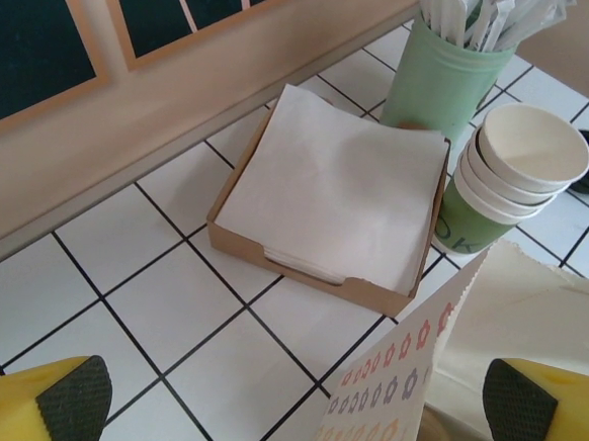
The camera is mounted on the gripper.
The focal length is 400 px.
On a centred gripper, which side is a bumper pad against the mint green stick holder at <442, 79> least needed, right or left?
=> Left.
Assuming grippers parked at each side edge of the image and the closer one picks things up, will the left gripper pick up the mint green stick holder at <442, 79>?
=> No.
